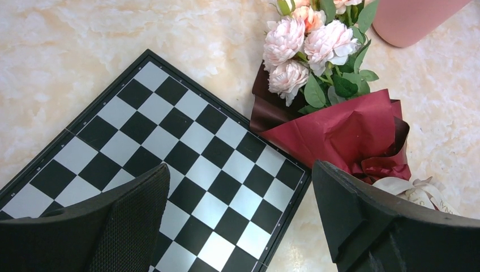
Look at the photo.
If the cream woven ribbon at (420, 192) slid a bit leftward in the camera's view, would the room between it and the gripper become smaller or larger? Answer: smaller
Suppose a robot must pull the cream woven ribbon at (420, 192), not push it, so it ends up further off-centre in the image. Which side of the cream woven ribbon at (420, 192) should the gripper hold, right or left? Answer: right
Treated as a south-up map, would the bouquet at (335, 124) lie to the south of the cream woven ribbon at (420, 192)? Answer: yes
